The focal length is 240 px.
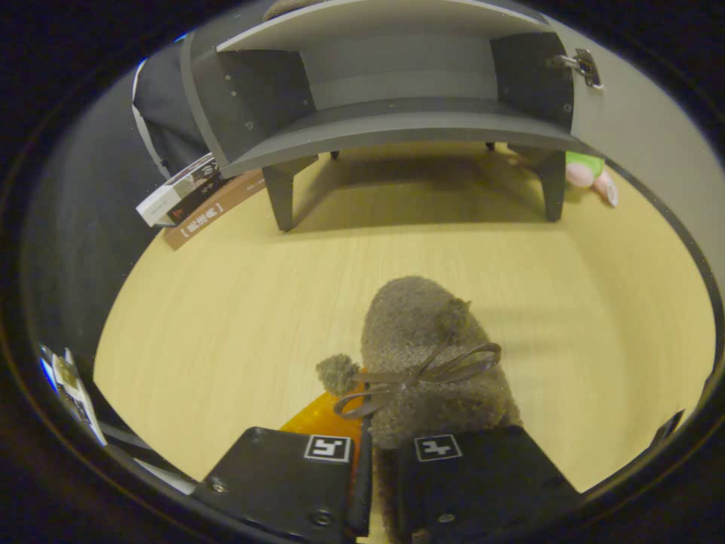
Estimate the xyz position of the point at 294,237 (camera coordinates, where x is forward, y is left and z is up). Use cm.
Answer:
(31.8, 9.2, 5.3)

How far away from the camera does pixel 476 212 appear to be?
283 mm

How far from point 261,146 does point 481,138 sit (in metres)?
0.257

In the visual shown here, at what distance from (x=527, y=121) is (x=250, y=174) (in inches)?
20.38

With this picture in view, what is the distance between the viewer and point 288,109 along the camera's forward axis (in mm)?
316

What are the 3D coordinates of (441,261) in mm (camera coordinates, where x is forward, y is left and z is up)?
(237, -79, 13)

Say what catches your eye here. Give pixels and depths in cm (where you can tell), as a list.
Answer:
- pale wooden desk (230, 303): 25.6 cm
- metal hinge (581, 66)

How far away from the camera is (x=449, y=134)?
191mm

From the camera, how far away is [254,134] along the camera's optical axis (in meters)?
0.251

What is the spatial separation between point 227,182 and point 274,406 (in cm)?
49.7

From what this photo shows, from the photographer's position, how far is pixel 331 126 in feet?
0.814

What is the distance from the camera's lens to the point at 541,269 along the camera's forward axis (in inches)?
7.82

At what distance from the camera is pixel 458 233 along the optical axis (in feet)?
0.858

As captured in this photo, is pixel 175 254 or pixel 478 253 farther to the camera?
pixel 175 254

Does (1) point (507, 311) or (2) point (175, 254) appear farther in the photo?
(2) point (175, 254)

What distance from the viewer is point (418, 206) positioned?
31.3 centimetres

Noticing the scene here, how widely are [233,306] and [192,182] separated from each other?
0.338 m

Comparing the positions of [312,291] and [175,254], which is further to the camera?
[175,254]
